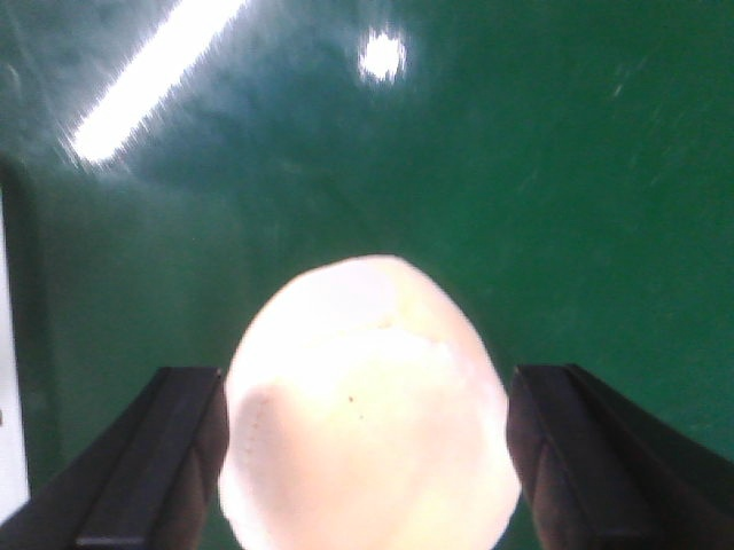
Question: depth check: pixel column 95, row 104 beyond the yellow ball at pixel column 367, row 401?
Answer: yes

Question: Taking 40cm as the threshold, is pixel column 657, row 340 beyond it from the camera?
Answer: no

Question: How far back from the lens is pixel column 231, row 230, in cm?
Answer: 20.1cm

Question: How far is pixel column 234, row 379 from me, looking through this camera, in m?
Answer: 0.139m

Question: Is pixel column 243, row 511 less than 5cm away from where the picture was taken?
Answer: no

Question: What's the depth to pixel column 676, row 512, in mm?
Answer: 71mm

